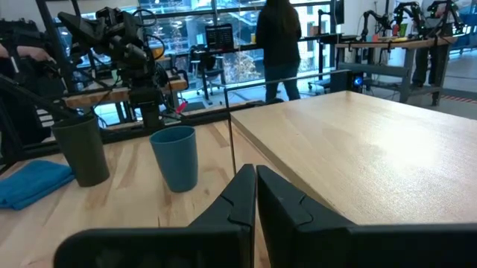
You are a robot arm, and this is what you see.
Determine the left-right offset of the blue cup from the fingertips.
Close to 10.1 centimetres left.
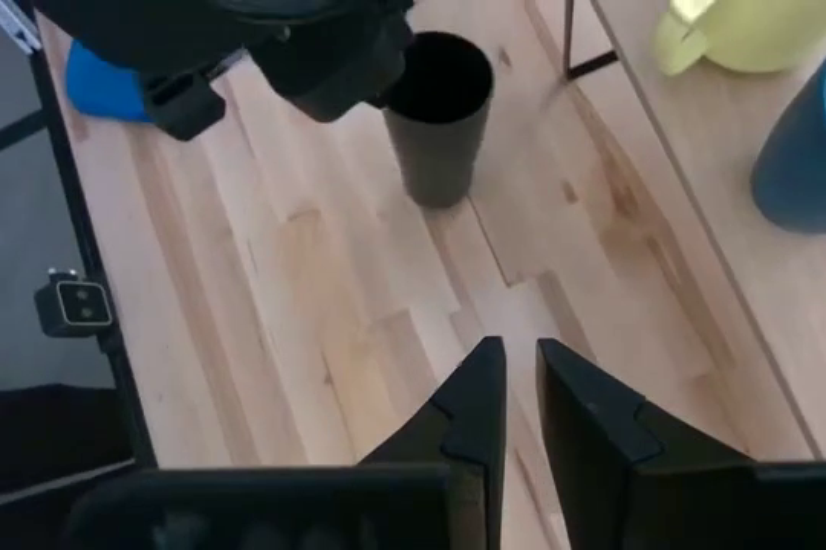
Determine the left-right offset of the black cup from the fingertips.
Close to 4.2 centimetres left.
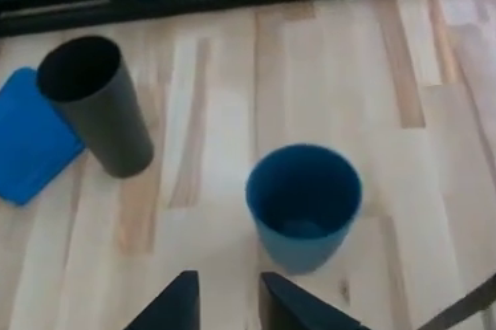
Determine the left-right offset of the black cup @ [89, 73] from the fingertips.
Close to 11.0 centimetres left.
